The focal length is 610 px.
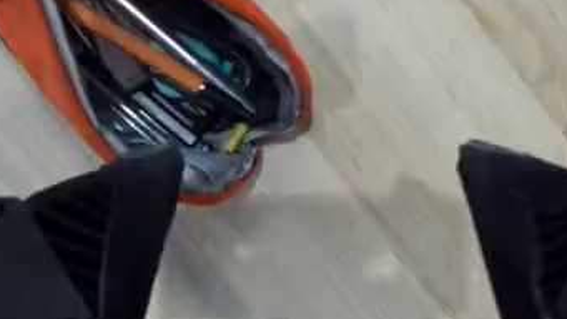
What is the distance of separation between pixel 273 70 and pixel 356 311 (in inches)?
6.36

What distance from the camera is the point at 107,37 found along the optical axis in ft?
1.105

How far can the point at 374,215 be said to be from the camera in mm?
387

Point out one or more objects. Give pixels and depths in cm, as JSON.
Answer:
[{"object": "orange pen", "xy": [135, 42], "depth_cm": 33.6}]

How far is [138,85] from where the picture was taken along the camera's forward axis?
35.1 cm

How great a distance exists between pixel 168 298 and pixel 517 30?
282 millimetres

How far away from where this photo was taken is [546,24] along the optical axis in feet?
1.297

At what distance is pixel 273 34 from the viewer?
287mm

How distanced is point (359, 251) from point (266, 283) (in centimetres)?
6.1

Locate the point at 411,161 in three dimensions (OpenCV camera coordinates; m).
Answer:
(0.083, 0.001, 0.389)

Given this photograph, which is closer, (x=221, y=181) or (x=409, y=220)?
(x=221, y=181)

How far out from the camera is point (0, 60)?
0.371 m

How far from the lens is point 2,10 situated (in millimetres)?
330

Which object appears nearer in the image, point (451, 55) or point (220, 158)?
point (220, 158)

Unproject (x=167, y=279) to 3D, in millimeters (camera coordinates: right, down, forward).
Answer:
(-70, 72, 379)

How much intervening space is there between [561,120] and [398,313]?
16.7 cm

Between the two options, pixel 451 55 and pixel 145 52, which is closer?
pixel 145 52

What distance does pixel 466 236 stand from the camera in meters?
0.391
